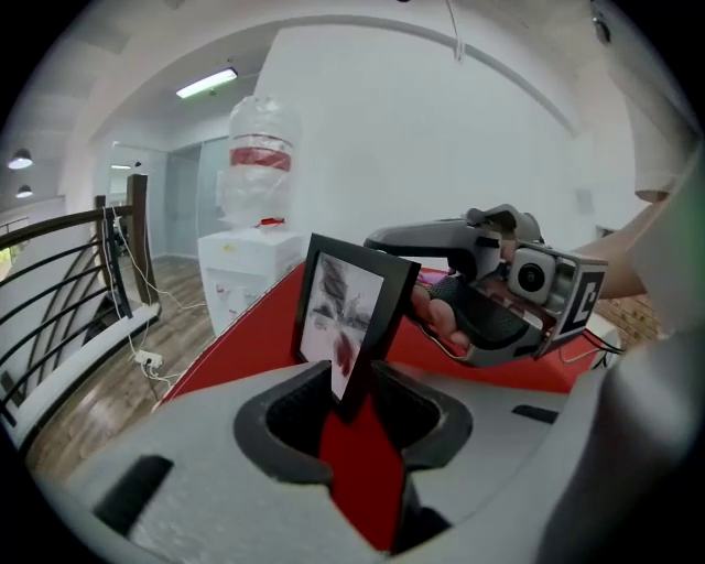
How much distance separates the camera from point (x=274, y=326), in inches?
Depth: 9.6 in.

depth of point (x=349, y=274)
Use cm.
Maybe 12.2 cm.

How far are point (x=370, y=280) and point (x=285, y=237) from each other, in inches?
Straight line: 20.2 in.

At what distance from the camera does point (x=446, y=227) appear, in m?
I'd estimate 0.108 m.

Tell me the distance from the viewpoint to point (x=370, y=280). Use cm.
10.8 cm, roughly.

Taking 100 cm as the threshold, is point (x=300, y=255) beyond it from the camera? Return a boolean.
false

